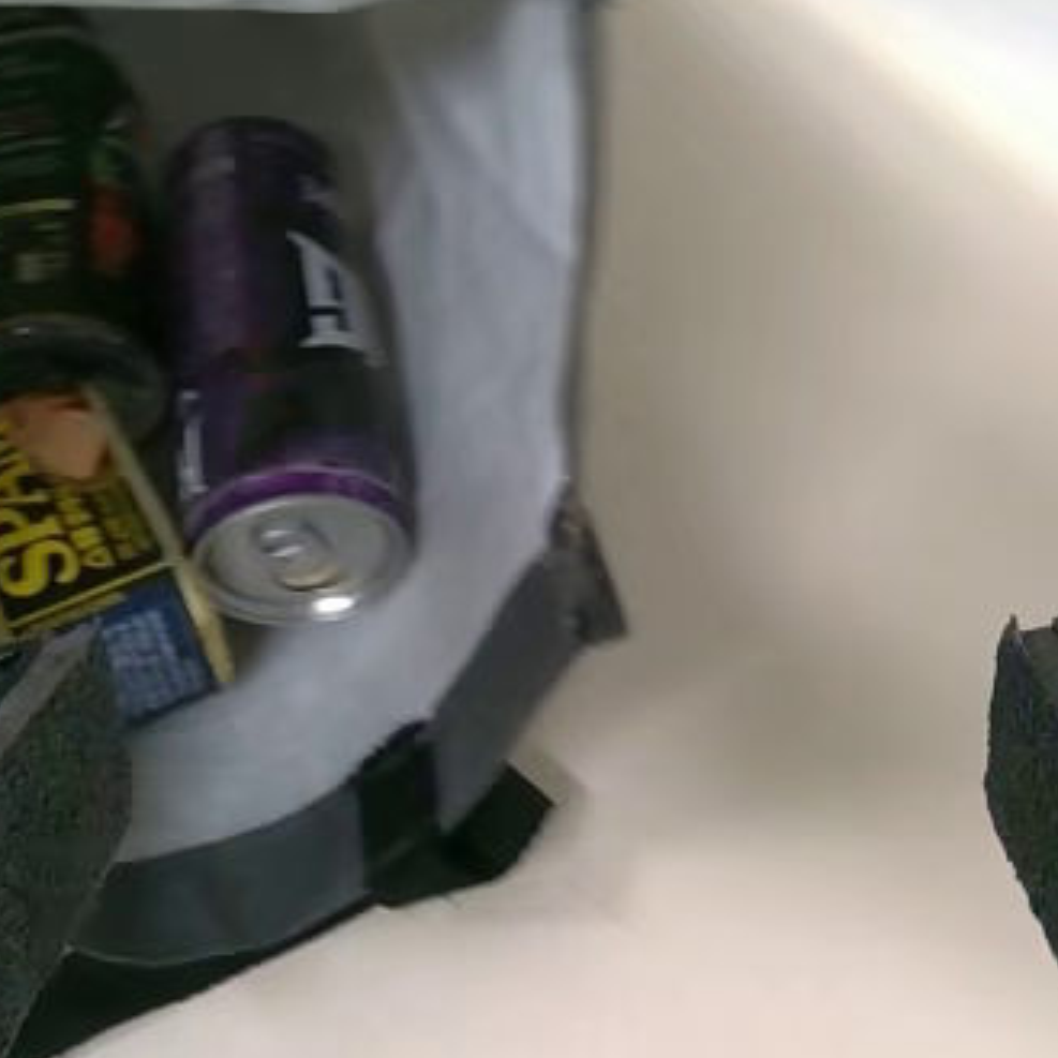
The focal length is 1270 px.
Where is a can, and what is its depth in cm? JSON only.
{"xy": [300, 532], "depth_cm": 31.6}
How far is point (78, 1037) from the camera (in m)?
0.304
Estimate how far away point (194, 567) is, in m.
0.315
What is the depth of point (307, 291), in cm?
34.7
